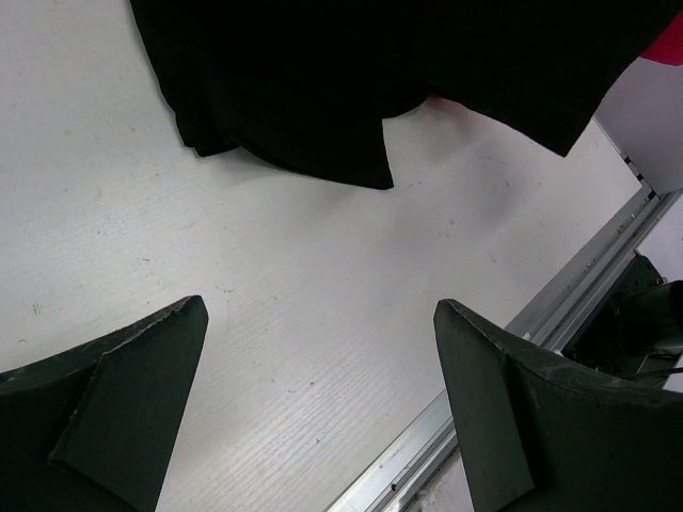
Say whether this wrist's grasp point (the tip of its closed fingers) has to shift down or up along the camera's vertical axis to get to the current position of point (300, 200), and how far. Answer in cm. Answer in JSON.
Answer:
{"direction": "up", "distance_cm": 6.5}

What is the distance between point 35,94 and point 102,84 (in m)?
0.043

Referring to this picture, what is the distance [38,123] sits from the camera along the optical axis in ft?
0.911

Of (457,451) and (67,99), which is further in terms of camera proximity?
(457,451)

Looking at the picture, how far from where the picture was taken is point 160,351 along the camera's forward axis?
11.4cm

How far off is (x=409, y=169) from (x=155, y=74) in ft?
0.760

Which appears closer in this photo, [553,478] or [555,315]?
[553,478]

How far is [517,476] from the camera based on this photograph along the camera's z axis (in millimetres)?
82

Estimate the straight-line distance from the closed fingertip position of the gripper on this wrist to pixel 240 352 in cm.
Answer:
15.1

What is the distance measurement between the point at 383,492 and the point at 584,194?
1.364ft

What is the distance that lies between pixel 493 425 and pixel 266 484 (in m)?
0.211

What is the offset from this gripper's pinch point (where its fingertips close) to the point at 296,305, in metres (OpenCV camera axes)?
(-0.022, 0.017, 0.158)

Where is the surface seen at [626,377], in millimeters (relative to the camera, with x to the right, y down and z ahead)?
(294, 117, 415)

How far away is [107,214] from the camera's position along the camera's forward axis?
276mm

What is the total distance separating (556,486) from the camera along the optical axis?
0.070 m

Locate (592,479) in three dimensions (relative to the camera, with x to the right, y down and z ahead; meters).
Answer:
(0.038, 0.032, 0.061)

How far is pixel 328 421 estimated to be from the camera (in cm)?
28.9

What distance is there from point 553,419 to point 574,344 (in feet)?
1.282

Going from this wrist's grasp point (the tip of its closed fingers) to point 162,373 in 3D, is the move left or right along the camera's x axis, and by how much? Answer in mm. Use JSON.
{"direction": "left", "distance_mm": 42}

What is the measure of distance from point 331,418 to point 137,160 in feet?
0.748

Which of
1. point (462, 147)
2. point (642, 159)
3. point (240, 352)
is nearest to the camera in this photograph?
point (240, 352)

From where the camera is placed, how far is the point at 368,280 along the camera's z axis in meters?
0.340

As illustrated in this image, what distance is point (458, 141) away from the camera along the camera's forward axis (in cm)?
43.9

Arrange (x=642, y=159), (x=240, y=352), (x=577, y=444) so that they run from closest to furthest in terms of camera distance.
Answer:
(x=577, y=444)
(x=240, y=352)
(x=642, y=159)

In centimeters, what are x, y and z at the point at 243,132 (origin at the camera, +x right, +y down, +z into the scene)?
(-6.5, -9.3, 30.5)

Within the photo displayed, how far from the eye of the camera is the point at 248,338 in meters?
0.286

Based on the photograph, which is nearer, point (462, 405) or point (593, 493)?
point (593, 493)
